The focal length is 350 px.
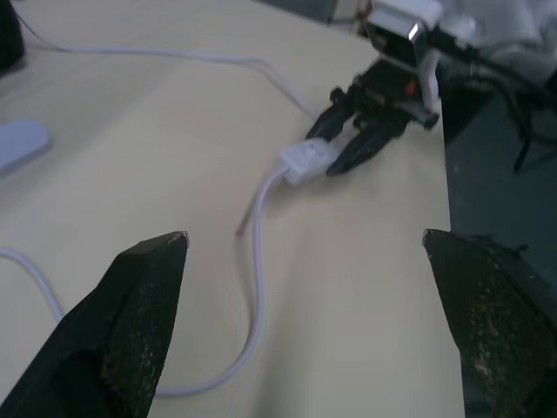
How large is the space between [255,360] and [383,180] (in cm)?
21.2

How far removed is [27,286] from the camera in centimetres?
18.8

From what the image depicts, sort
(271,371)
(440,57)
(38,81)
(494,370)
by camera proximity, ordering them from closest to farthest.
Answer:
(494,370)
(271,371)
(440,57)
(38,81)

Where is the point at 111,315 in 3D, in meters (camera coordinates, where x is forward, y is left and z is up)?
(0.060, 0.029, -0.019)

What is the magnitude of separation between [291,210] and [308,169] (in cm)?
4.2

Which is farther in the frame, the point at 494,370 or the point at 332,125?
the point at 332,125

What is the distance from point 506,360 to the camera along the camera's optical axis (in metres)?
0.066

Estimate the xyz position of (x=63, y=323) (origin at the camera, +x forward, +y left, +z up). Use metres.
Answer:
(0.060, 0.038, -0.020)

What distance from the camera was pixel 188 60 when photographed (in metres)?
0.398

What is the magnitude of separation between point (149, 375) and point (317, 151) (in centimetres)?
21.7

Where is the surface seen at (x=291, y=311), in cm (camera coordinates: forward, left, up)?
(21.7, -0.8, -6.4)

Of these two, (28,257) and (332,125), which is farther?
(332,125)

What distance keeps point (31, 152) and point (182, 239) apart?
222 mm

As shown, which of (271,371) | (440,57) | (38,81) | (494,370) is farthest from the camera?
(38,81)

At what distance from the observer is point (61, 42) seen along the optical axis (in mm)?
366

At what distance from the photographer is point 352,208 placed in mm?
295

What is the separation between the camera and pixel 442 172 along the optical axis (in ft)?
1.186

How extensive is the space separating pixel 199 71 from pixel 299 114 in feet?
0.412

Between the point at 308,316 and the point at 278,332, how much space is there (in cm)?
2.3

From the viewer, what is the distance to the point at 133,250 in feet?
0.265

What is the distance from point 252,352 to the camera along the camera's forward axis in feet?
0.637

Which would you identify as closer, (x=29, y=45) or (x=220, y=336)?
(x=220, y=336)

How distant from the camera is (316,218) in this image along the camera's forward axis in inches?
10.91
